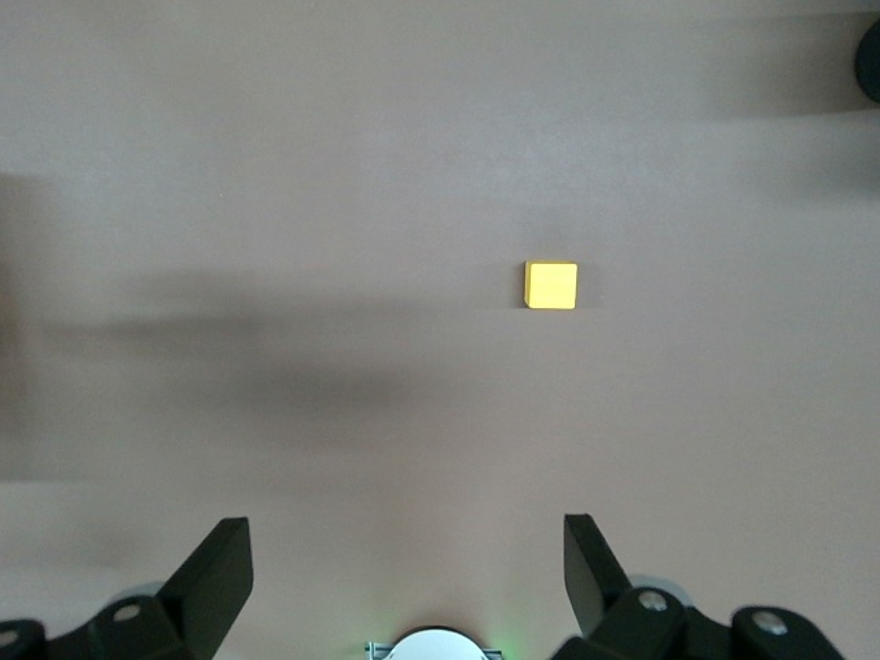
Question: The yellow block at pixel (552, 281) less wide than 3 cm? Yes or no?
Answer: No

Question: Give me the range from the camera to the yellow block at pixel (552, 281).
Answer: 57.7 cm

